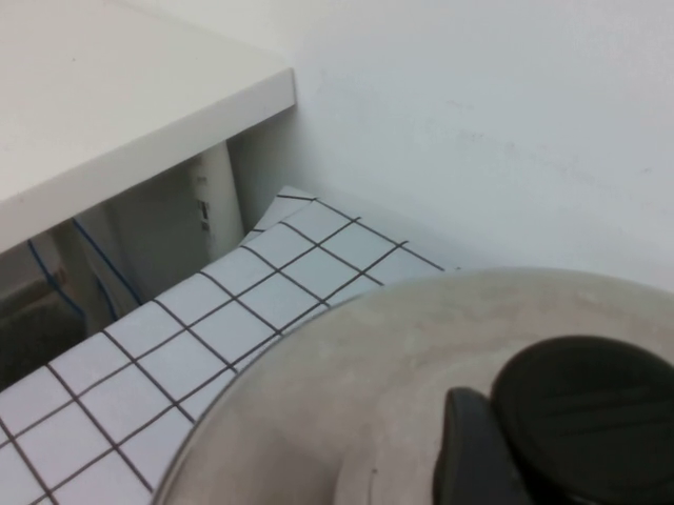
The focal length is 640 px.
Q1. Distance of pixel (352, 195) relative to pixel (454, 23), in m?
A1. Measured in 3D, the distance from pixel (454, 23) to pixel (352, 195) is 0.190 m.

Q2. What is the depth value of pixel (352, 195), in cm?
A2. The distance from the camera to pixel (352, 195) is 55.6 cm.

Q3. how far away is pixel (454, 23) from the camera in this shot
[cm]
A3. Seen from the camera, pixel (454, 23) lies at a depth of 39.8 cm.

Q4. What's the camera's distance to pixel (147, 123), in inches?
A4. The distance between the lens and pixel (147, 123) is 19.5 in.

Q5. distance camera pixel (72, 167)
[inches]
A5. Seen from the camera, pixel (72, 167) lies at a depth of 18.1 in.

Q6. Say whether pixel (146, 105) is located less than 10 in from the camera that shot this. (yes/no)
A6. no

